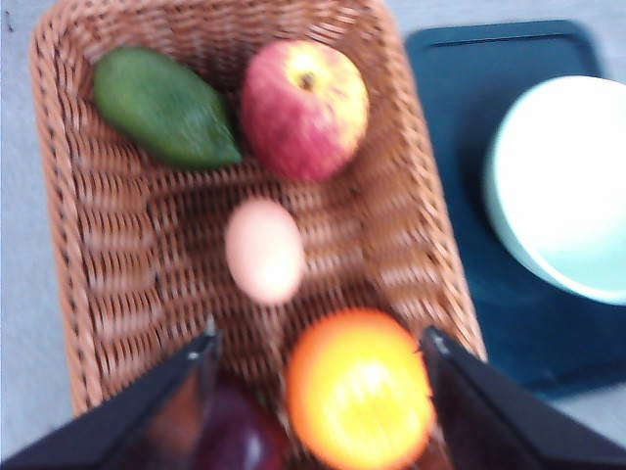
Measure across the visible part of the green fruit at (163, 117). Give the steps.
Physical size ≈ 4.8 cm
Opposite edges: (143, 146), (196, 74)
Apparent size = √((196 − 143)² + (146 − 74)²) = 89 px
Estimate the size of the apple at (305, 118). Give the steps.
Physical size ≈ 7.4 cm
Opposite edges: (305, 41), (305, 180)
Apparent size = 180 − 41 = 139 px
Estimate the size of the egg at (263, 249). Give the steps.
Physical size ≈ 6.0 cm
Opposite edges: (258, 197), (270, 304)
Apparent size = √((270 − 258)² + (304 − 197)²) = 108 px
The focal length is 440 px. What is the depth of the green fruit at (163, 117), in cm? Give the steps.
Distance = focal length × physical size / apparent size = 440 × 4.8 / 89 = 23.7 cm
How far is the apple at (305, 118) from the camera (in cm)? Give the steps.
Distance = focal length × physical size / apparent size = 440 × 7.4 / 139 = 23.4 cm
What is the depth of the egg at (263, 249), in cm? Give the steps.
Distance = focal length × physical size / apparent size = 440 × 6.0 / 108 = 24.4 cm
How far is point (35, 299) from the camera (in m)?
0.264
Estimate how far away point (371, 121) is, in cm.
27.6
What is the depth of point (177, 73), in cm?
23.3
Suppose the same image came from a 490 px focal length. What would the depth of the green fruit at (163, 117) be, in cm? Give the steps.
Distance = focal length × physical size / apparent size = 490 × 4.8 / 89 = 26.4 cm
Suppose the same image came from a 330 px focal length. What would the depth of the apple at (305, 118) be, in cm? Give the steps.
Distance = focal length × physical size / apparent size = 330 × 7.4 / 139 = 17.6 cm
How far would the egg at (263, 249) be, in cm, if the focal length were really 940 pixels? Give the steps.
Distance = focal length × physical size / apparent size = 940 × 6.0 / 108 = 52.2 cm
